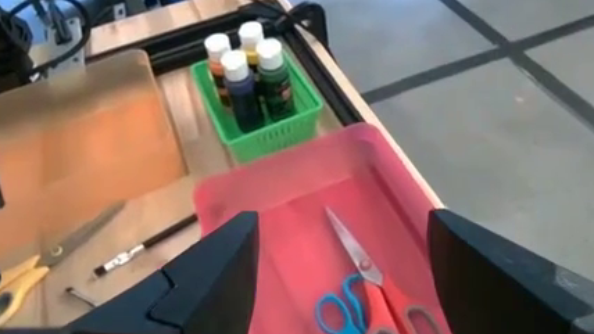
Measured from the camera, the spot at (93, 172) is 460 mm away.
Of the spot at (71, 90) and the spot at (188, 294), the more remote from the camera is the spot at (71, 90).
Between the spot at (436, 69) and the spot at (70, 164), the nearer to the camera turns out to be the spot at (70, 164).
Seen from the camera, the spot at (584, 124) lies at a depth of 1581 mm.
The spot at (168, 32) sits 682 mm from the camera.
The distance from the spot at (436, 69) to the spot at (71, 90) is 1583 mm.
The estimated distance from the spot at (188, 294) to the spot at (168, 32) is 677 mm.
